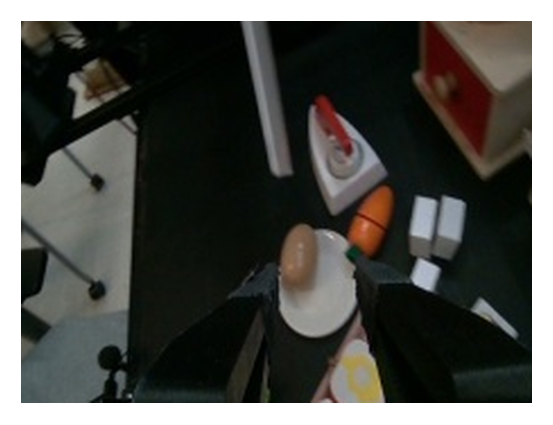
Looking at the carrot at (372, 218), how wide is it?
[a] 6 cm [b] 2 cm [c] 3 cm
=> [c] 3 cm
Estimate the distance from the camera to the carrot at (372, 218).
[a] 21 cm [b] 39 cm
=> [b] 39 cm
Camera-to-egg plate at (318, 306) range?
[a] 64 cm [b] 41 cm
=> [b] 41 cm
